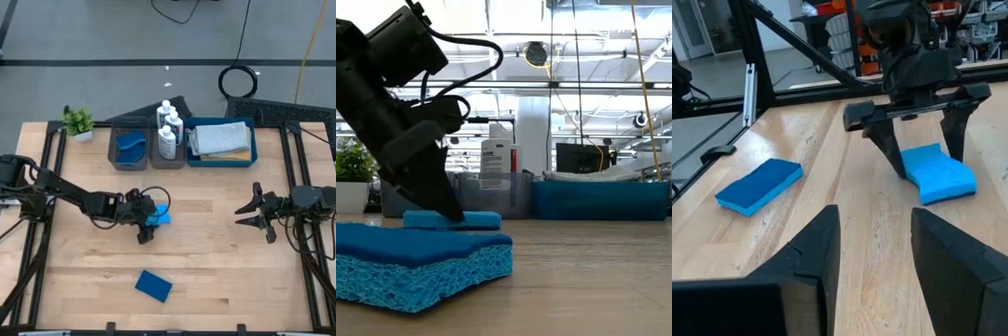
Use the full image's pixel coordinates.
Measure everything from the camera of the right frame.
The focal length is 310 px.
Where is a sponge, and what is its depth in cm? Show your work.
Pixel: (942, 178)
Edge pixels: (905, 178), (965, 164)
Apparent size = √((965 − 905)² + (178 − 164)²) = 62 px
Physical size ≈ 7.0 cm
Distance from the camera = focal length × physical size ÷ apparent size = 310 × 7.0 ÷ 62 = 35.0 cm
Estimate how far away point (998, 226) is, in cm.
29.6
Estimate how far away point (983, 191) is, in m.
0.347
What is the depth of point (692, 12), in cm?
474.5
